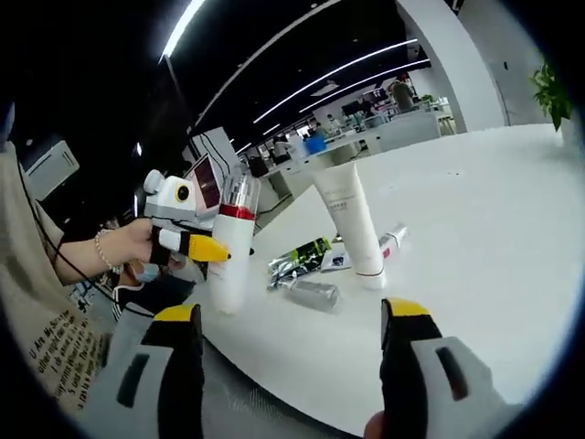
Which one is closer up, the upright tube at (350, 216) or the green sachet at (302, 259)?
the upright tube
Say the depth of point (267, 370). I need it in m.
~0.202 m
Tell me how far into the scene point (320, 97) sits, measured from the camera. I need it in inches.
~185.6 in
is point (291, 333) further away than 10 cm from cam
yes
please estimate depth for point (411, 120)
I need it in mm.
~887 mm
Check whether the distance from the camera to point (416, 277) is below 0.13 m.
no
